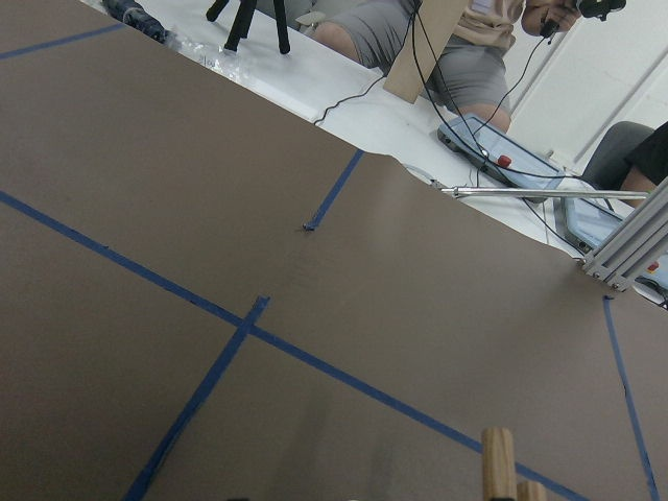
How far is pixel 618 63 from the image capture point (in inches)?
88.35

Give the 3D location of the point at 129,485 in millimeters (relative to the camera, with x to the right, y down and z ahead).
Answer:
(-124, 141, 293)

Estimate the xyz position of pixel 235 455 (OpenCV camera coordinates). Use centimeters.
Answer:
(-6.7, 13.8, 32.9)

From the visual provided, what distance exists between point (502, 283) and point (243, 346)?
0.354 m

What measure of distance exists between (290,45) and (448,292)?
3.009ft

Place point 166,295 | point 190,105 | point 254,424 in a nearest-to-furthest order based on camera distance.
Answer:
point 254,424, point 166,295, point 190,105

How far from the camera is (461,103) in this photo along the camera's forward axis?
1447 mm

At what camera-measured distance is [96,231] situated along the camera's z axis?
422 millimetres

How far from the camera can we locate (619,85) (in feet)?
7.524

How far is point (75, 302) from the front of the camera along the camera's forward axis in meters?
0.367

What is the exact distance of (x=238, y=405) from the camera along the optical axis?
356mm

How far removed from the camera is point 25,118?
49.1cm

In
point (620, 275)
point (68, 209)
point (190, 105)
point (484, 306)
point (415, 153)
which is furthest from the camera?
point (415, 153)

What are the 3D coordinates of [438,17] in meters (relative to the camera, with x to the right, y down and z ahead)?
(0.252, -0.564, 1.161)

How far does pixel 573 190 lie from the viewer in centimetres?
108.1

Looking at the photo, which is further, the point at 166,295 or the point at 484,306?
the point at 484,306

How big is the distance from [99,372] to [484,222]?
21.29 inches

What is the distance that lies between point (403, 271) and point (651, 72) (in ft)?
7.709

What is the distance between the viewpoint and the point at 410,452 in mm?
382

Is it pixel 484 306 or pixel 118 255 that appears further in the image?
pixel 484 306

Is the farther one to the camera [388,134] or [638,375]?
[388,134]

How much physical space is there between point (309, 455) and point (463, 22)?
1526mm

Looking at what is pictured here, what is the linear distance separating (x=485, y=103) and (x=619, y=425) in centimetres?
108.5
